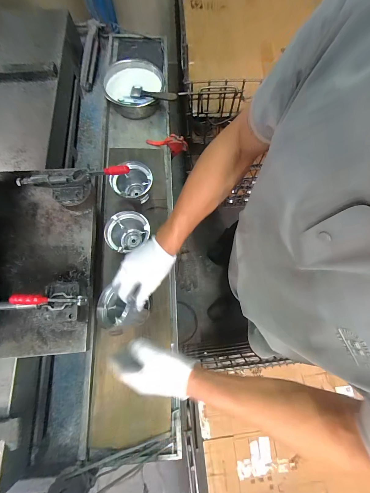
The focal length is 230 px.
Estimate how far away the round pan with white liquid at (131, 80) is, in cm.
65.4
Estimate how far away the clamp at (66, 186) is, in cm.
39.5
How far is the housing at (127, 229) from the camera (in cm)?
53.1
